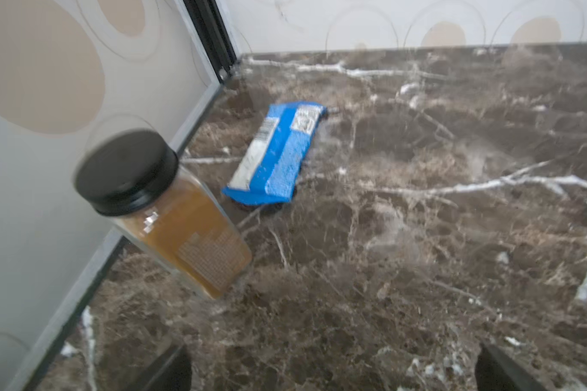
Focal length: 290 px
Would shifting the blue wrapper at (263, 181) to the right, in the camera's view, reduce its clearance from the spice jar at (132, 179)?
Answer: no
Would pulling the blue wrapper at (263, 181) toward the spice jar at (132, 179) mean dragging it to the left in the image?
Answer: yes
